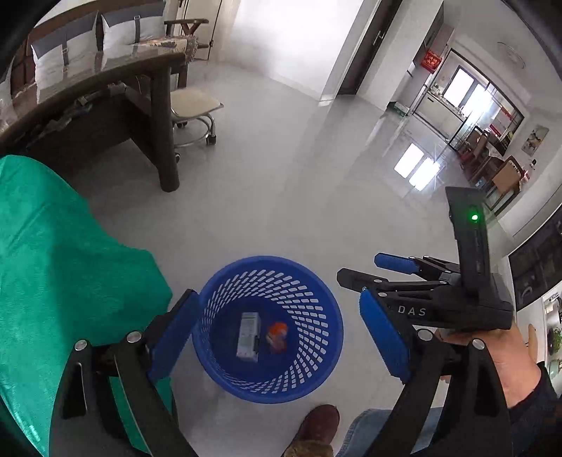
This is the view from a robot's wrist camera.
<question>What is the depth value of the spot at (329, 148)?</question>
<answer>1201 mm.</answer>
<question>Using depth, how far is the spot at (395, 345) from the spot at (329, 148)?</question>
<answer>1288 mm.</answer>
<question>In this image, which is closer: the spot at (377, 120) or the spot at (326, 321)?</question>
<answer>The spot at (326, 321).</answer>
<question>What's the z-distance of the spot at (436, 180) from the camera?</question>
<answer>1620 mm.</answer>
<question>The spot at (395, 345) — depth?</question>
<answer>70 mm.</answer>
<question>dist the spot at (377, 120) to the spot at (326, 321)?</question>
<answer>2426 mm.</answer>
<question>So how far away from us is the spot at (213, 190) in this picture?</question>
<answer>750 mm.</answer>
